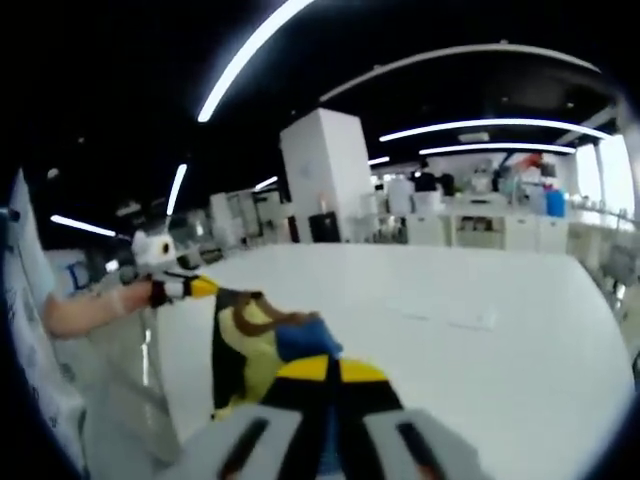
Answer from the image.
Which one is more distant from the lens: the white pillar at pixel (325, 175) or the point at (480, 389)?
The more distant is the white pillar at pixel (325, 175).
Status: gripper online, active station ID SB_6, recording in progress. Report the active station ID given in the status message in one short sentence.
The active station ID is SB_6.
How long would a straight line from the point at (441, 207) to the white pillar at pixel (325, 175) be?
Roughly 1.67 m in a straight line.
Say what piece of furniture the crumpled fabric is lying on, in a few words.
On the table
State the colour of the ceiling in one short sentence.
The ceiling is black.
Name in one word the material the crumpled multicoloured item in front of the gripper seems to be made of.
Fabric
